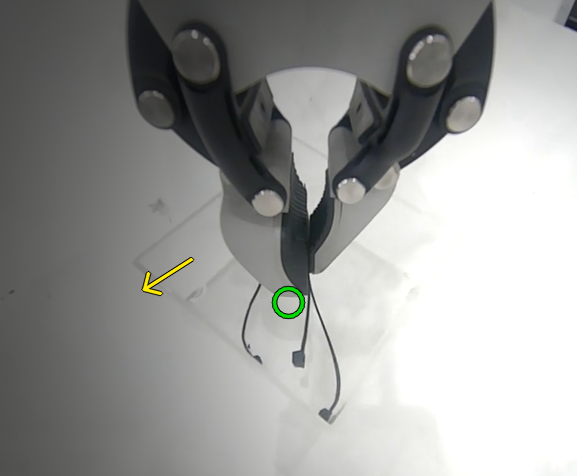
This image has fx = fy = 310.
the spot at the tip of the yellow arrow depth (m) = 0.155
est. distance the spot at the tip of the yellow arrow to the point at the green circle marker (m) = 0.072
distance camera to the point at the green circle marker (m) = 0.149
